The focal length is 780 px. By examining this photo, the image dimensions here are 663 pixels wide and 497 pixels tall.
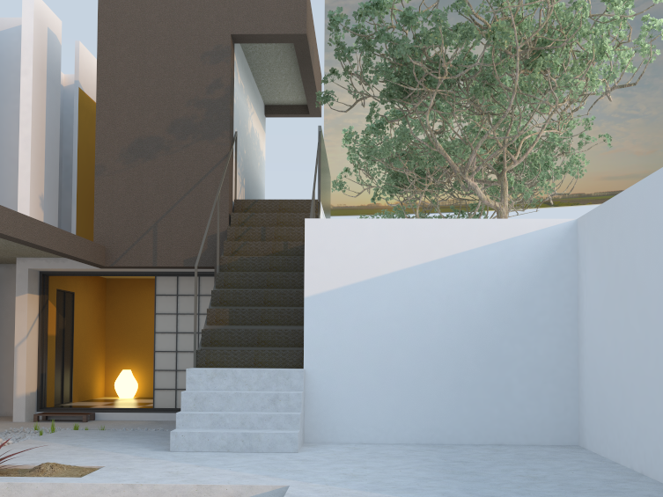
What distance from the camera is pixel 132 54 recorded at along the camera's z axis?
10416 millimetres

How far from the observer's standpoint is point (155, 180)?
1019 cm

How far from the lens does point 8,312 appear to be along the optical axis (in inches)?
441

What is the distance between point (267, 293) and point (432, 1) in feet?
53.3

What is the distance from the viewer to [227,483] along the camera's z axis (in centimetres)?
527

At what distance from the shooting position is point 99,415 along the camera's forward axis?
34.5 feet

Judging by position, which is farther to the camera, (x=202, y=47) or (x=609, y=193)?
(x=609, y=193)

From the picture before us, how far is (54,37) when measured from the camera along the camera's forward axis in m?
11.6

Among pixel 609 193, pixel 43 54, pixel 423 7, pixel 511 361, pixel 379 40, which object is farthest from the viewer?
pixel 423 7

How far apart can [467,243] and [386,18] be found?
1652 centimetres

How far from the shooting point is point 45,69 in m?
11.2

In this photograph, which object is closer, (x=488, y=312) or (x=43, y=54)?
(x=488, y=312)

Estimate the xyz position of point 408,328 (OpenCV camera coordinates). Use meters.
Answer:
(0.76, 0.80, 7.70)

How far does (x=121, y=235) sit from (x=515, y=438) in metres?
5.61

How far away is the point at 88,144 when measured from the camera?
1286 centimetres

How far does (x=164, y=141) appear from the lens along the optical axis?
404 inches

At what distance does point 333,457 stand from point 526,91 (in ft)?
16.6

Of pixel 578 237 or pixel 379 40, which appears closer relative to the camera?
pixel 578 237

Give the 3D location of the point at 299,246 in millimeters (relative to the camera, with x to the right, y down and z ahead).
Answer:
(-386, -16, 9523)

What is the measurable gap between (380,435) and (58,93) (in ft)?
24.0

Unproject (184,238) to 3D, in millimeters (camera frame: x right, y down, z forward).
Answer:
(-1892, -118, 10081)

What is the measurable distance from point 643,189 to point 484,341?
234 cm

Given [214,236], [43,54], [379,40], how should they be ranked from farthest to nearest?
[43,54]
[214,236]
[379,40]
